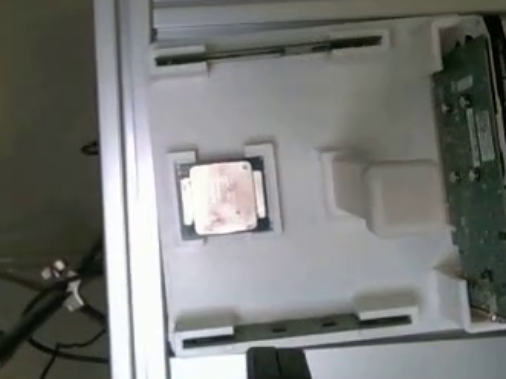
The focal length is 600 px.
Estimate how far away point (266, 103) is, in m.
0.377
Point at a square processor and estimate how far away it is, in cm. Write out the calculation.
Location: (223, 193)
Endpoints: (179, 202), (264, 195)
Size in the image = sqrt((264 - 179)**2 + (202 - 195)**2) = 85 px
Real size ~ 5.2 cm
Depth = focal length * real size / size in the image = 600 * 5.2 / 85 = 36.7 cm
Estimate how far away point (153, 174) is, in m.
0.379
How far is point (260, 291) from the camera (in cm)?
37.3
